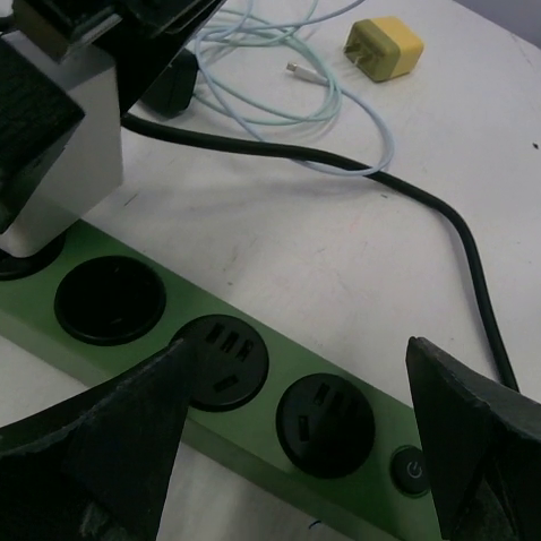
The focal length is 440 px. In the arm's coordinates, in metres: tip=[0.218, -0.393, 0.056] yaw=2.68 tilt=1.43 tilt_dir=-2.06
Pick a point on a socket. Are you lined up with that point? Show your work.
Socket: at (232, 353)
Going straight down, the gripper lands at: (290, 370)
Error right in the picture ≈ -0.023 m
Error up in the picture ≈ 0.003 m
Picture right, in the arm's axes = (cos(yaw), sin(yaw)) = (cos(2.68), sin(2.68)) = (-0.895, 0.445)
Picture up, in the arm's axes = (-sin(yaw), cos(yaw)) = (-0.445, -0.895)
Move = error right × picture right + error up × picture up = -0.023 × (-0.895, 0.445) + 0.003 × (-0.445, -0.895) = (0.019, -0.013) m
New position = tip + move = (0.218, -0.393) + (0.019, -0.013) = (0.237, -0.406) m
Distance to move = √(0.019² + (-0.013)²) = 0.023 m
Lined up (within 0.02 m)? 0.023 ≥ 0.02, so no
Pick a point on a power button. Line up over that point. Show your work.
Power button: at (408, 474)
Going straight down, the gripper lands at: (290, 370)
Error right in the picture ≈ 0.044 m
Error up in the picture ≈ -0.034 m
Picture right, in the arm's axes = (cos(yaw), sin(yaw)) = (cos(2.68), sin(2.68)) = (-0.895, 0.445)
Picture up, in the arm's axes = (-sin(yaw), cos(yaw)) = (-0.445, -0.895)
Move = error right × picture right + error up × picture up = 0.044 × (-0.895, 0.445) + (-0.034) × (-0.445, -0.895) = (-0.024, 0.050) m
New position = tip + move = (0.218, -0.393) + (-0.024, 0.050) = (0.194, -0.343) m
Distance to move = √((-0.024)² + 0.050²) = 0.055 m
Lined up before moving (within 0.02 m)? 0.055 ≥ 0.02, so no
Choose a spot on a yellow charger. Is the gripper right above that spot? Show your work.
Yellow charger: at (383, 48)
Going straight down, the gripper lands at: (290, 370)
Error right in the picture ≈ 0.056 m
Error up in the picture ≈ 0.247 m
Picture right, in the arm's axes = (cos(yaw), sin(yaw)) = (cos(2.68), sin(2.68)) = (-0.895, 0.445)
Picture up, in the arm's axes = (-sin(yaw), cos(yaw)) = (-0.445, -0.895)
Move = error right × picture right + error up × picture up = 0.056 × (-0.895, 0.445) + 0.247 × (-0.445, -0.895) = (-0.160, -0.196) m
New position = tip + move = (0.218, -0.393) + (-0.160, -0.196) = (0.058, -0.589) m
Distance to move = √((-0.160)² + (-0.196)²) = 0.253 m
Lined up (within 0.02 m)? 0.253 ≥ 0.02, so no
